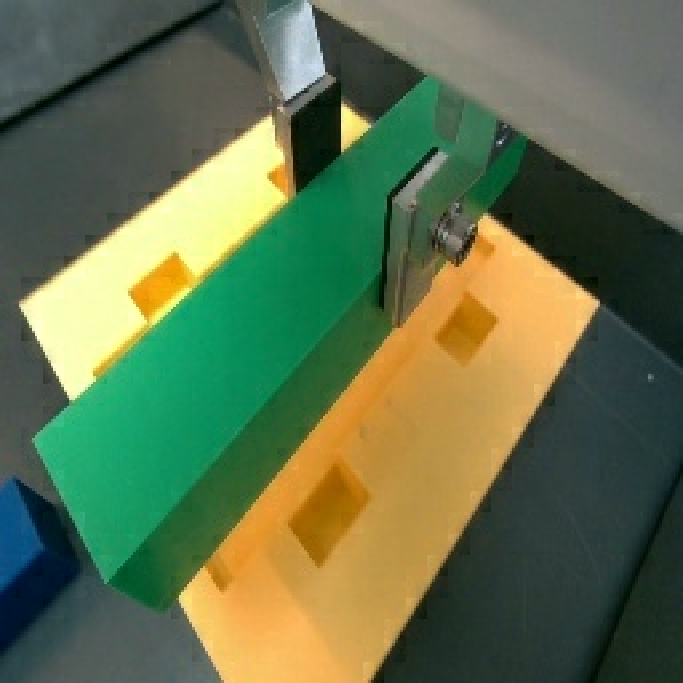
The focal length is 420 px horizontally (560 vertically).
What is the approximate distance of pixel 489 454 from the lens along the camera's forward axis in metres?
0.192

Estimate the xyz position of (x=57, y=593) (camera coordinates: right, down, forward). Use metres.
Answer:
(-0.146, 0.100, 0.217)

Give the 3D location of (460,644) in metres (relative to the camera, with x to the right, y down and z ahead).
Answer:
(0.064, 0.114, 0.208)

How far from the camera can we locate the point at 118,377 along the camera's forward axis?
0.349 feet

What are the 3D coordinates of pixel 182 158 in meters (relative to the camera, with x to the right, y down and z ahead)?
(-0.133, -0.121, 0.365)

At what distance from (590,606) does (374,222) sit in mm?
197

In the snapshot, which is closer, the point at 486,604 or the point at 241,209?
the point at 486,604

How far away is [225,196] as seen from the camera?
0.268m

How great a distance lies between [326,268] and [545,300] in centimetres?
16.0

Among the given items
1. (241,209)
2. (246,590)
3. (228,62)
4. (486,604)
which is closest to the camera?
(246,590)

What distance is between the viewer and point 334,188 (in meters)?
0.138

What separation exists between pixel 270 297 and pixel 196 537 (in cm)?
5.2

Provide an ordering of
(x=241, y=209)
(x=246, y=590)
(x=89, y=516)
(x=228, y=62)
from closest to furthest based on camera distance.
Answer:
(x=89, y=516) → (x=246, y=590) → (x=241, y=209) → (x=228, y=62)

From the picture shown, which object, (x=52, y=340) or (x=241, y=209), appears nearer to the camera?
(x=52, y=340)

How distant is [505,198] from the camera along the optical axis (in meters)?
0.316

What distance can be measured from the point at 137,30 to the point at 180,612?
430 mm

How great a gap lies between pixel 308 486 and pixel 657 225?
235 mm

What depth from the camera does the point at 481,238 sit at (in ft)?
0.832

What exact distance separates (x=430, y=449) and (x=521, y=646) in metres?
0.093

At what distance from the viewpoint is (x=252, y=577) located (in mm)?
171

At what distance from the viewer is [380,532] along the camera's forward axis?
7.03 inches

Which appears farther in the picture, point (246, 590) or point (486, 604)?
point (486, 604)

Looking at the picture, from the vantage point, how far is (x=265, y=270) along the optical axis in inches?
4.86
